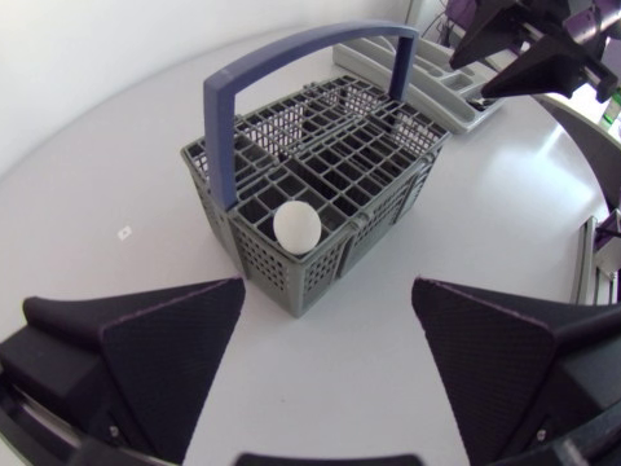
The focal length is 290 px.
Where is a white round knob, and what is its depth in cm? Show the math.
Pixel: (298, 227)
Endpoints: (273, 228), (321, 228)
Apparent span = 321 − 273 = 48 px
True span ≈ 2.8 cm
Depth = focal length × true span ÷ apparent span = 290 × 2.8 ÷ 48 = 16.9 cm
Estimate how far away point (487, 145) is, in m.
0.484
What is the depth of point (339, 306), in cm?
28.0
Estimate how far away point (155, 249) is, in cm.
29.1
